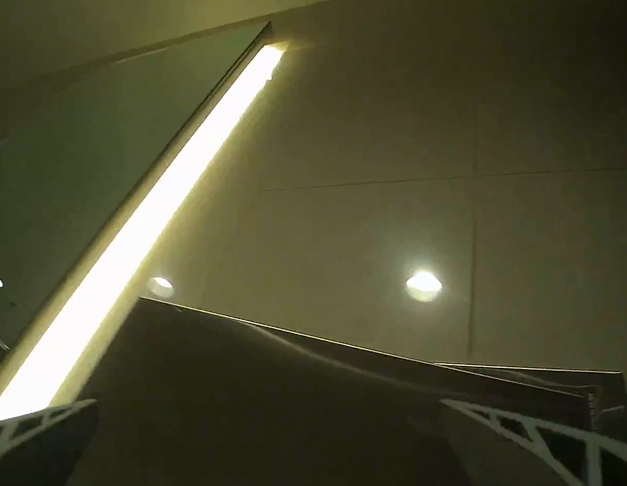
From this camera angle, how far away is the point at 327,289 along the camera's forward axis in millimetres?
552

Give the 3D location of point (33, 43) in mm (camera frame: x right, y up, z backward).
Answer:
(-968, 706, -1626)

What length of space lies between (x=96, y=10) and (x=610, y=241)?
1.609 m

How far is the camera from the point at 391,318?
499 mm

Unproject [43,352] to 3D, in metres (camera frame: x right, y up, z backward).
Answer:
(-0.317, -0.128, -0.551)

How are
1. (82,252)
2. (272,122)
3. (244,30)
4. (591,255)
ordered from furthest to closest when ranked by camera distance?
(244,30) → (272,122) → (82,252) → (591,255)

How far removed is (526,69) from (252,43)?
2.013 ft

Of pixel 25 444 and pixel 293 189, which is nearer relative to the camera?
pixel 25 444

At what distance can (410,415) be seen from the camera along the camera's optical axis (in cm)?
40.5

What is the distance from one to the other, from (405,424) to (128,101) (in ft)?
3.108

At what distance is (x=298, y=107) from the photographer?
0.945 meters

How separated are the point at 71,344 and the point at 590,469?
61.1cm

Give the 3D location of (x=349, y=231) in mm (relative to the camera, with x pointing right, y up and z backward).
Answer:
(46, 15, -620)

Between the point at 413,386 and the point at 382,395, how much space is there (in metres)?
0.028

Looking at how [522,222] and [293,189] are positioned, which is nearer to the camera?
[522,222]

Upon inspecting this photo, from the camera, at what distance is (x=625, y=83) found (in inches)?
28.53

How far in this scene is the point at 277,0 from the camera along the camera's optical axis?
1447 mm

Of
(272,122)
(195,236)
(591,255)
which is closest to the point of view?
(591,255)

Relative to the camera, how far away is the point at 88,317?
0.607m

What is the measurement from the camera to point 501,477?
0.090 m

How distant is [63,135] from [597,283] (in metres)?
1.026

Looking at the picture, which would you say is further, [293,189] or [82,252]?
[293,189]

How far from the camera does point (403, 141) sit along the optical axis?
0.750 m
